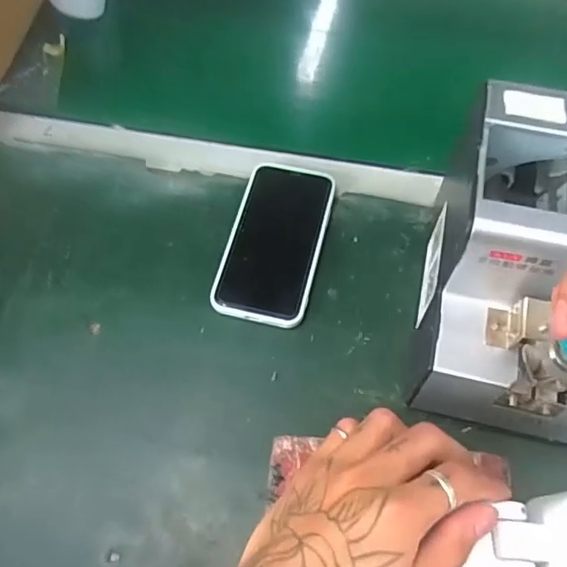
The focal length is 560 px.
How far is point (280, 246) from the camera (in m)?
0.45
